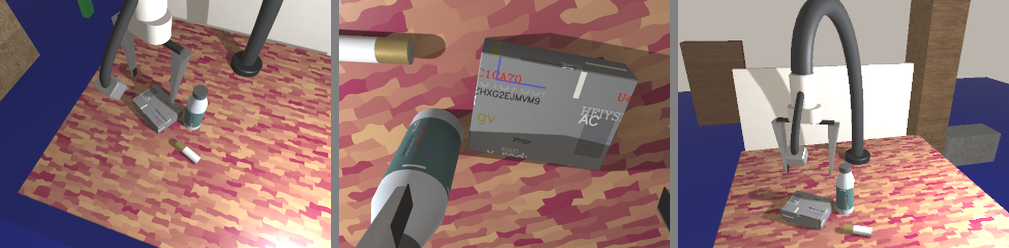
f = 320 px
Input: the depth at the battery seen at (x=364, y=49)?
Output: 8.7 inches
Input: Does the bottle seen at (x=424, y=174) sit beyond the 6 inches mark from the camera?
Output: Yes
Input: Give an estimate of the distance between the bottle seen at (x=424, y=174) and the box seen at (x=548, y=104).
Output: 3.8 inches
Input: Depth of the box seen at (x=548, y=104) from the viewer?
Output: 8.8 inches
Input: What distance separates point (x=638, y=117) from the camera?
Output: 10.4 inches
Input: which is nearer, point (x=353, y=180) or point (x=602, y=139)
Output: Point (x=602, y=139)
